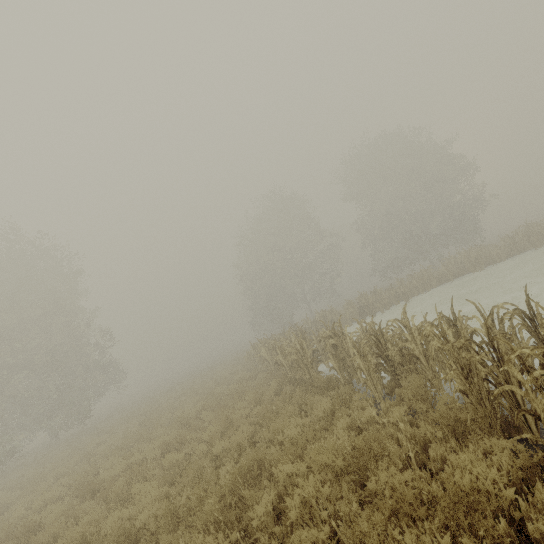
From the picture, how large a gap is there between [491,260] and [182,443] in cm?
2473

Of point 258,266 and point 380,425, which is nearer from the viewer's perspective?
point 380,425

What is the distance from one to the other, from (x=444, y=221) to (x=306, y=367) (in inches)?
1154

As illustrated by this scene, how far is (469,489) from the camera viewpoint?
3.63 meters

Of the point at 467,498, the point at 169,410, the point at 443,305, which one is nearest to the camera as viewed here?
the point at 467,498

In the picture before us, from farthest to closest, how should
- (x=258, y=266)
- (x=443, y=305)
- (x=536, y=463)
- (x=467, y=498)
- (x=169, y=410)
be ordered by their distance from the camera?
(x=258, y=266)
(x=443, y=305)
(x=169, y=410)
(x=536, y=463)
(x=467, y=498)

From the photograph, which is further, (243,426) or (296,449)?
(243,426)

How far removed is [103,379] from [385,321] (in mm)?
27705

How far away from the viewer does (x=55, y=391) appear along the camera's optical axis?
23.5 metres

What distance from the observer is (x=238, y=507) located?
5417 mm

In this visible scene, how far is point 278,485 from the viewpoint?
553 cm

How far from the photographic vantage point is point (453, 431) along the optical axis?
4.88 meters

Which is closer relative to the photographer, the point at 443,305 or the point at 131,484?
the point at 131,484

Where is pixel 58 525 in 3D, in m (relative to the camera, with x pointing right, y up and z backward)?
(-4.62, -5.47, -7.11)

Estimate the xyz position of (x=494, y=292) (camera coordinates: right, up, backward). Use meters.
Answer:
(11.52, -1.05, -16.46)

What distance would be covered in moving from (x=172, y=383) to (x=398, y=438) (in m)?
34.4

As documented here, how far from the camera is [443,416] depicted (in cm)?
489
